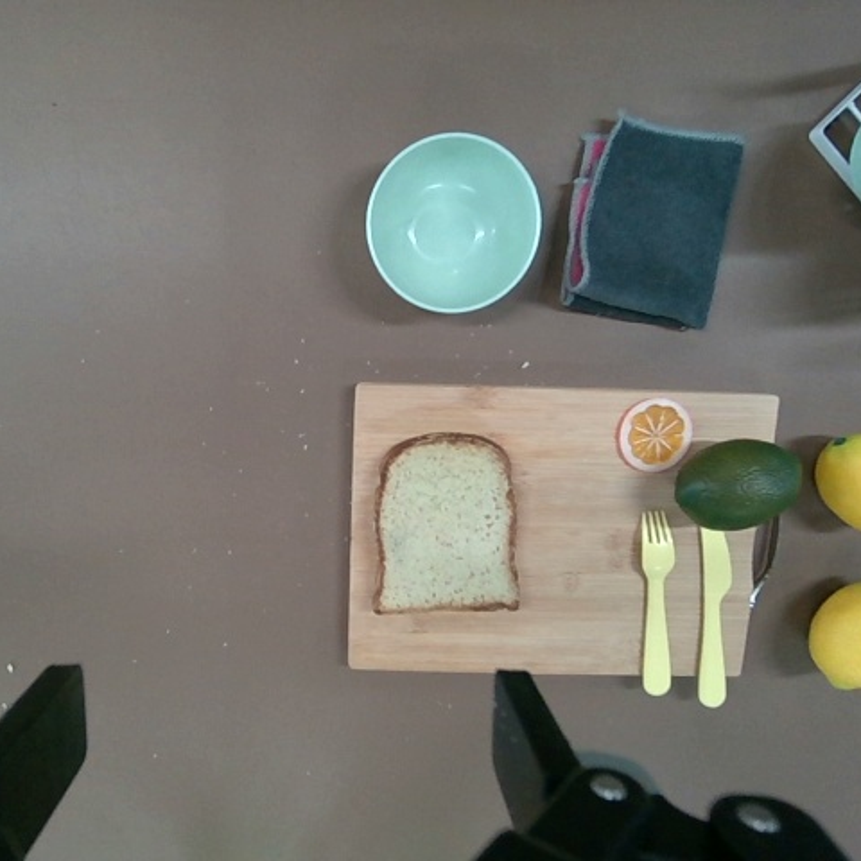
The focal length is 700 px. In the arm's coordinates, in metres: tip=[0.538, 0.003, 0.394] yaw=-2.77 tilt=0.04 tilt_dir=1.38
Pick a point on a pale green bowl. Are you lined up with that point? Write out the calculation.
Pale green bowl: pixel (454, 205)
Going straight down, the gripper lands at: (334, 433)
Error right in the image ≈ 0.092 m
Error up in the image ≈ 0.171 m
Image right, in the arm's axes = (cos(yaw), sin(yaw)) = (cos(-2.77), sin(-2.77)) = (-0.932, -0.363)
Image up, in the arm's axes = (-sin(yaw), cos(yaw)) = (0.363, -0.932)
Move = error right × image right + error up × image up = 0.092 × (-0.932, -0.363) + 0.171 × (0.363, -0.932) = (-0.024, -0.193) m
Goal = tip + move = (0.538, 0.003) + (-0.024, -0.193) = (0.514, -0.190) m
Distance to move = √((-0.024)² + (-0.193)²) = 0.194 m
Lined up (within 0.02 m)? 0.194 ≥ 0.02, so no
